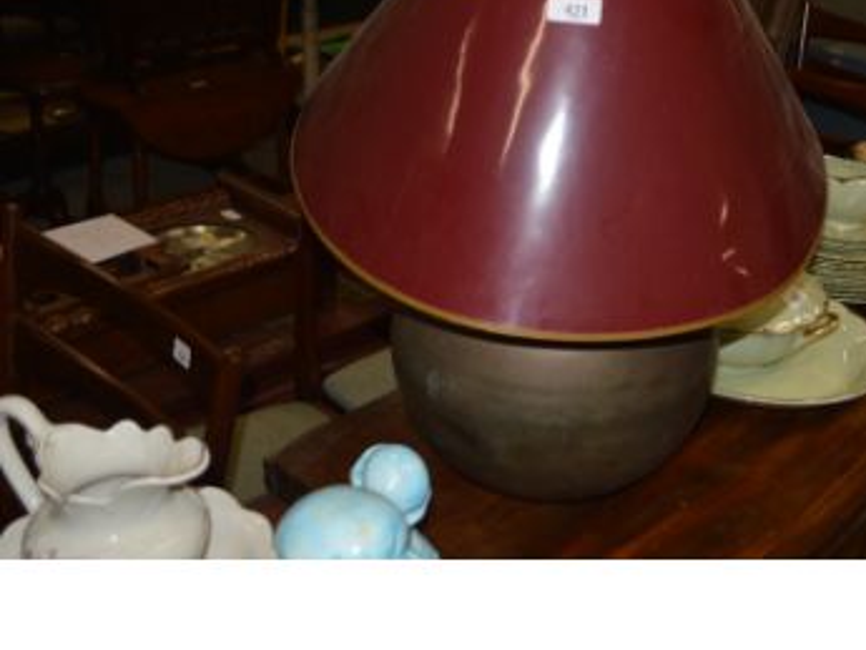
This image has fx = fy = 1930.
viewer distance to the gold rimmed plate located at <814, 370>: 2.05 m
distance from camera to pixel <350, 176>: 1.60 m
the table lamp located at <563, 176> camera range: 1.54 m
the pale blue ceramic figure located at <362, 513> distance from lens: 1.59 m
sensor-to-pixel <523, 189> distance: 1.54 m
viewer distance to pixel <11, 299>: 2.17 m
spatial distance the gold rimmed plate located at <814, 370> to the pale blue ceramic figure located at <362, 513>: 0.63 m
pixel <513, 249> distance to camera: 1.54 m
